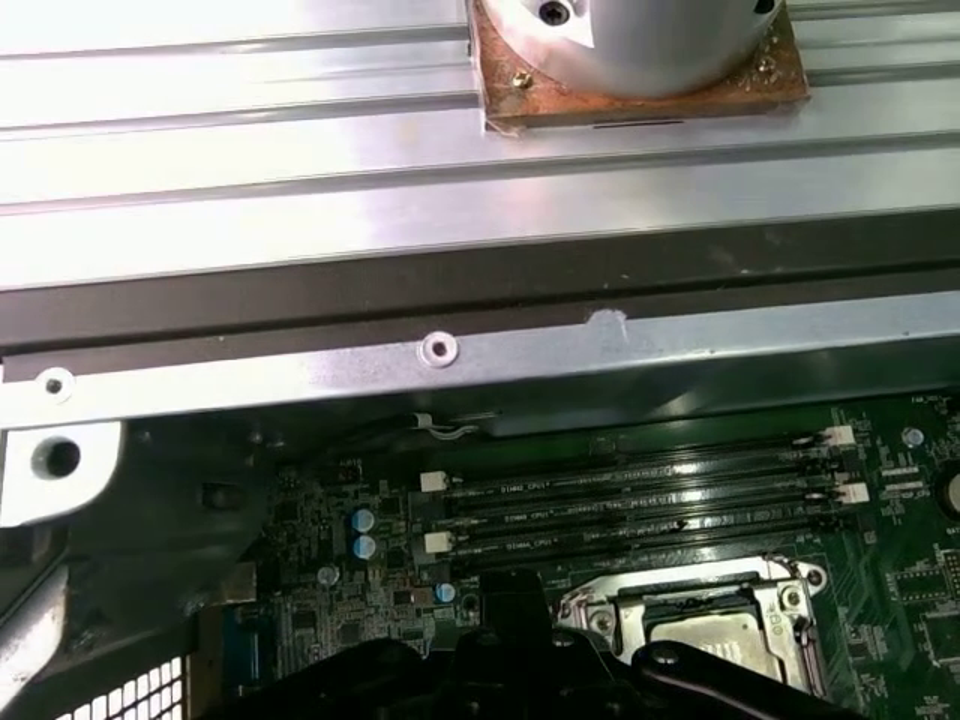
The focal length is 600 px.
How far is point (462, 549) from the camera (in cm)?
21.0
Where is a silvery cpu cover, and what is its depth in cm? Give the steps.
Position in the image: (681, 590)
Opposite edges: (578, 587), (814, 628)
Apparent span = sqrt((814 - 578)^2 + (628 - 587)^2) = 240 px
Physical span: about 8.4 cm
Depth = focal length * physical span / apparent span = 600 * 8.4 / 240 = 21.0 cm
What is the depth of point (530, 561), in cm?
21.5
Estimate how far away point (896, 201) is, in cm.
27.8
